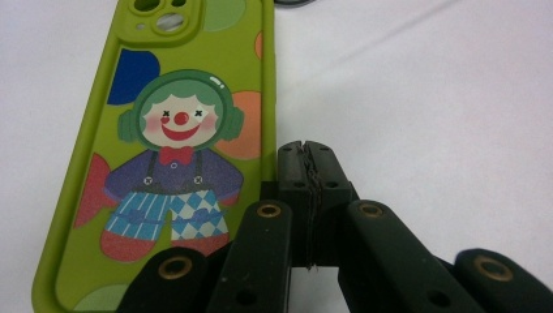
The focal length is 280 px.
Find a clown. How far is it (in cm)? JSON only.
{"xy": [178, 179], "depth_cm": 10.2}
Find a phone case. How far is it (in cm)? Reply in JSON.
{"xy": [171, 163], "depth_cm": 10.4}
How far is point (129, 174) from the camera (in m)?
0.103
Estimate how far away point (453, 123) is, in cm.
12.3
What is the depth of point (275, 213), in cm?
6.7
